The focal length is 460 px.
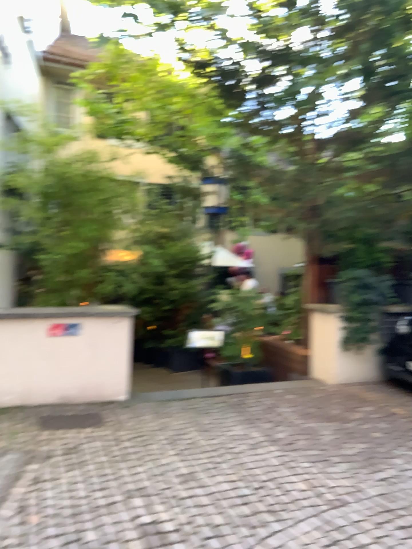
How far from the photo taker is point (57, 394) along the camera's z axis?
4410 mm

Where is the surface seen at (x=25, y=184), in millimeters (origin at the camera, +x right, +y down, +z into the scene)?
(-1823, -855, 4699)

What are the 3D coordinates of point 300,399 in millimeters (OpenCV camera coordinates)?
(1010, 1383, 4902)

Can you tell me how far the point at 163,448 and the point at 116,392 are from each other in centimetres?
124

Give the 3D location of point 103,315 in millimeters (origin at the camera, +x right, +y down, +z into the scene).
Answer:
(-1008, 462, 4566)

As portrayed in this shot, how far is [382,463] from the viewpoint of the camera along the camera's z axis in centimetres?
350

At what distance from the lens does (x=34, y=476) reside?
2.92 m

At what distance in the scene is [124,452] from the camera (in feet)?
11.1

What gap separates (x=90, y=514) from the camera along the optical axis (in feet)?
8.34

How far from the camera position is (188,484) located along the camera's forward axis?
2.96 meters

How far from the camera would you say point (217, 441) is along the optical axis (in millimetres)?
3689

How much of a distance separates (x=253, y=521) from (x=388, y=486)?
1090 mm

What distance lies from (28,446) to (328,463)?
7.26 ft

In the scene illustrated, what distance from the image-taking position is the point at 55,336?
4.37 meters

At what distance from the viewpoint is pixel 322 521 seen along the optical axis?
266 cm
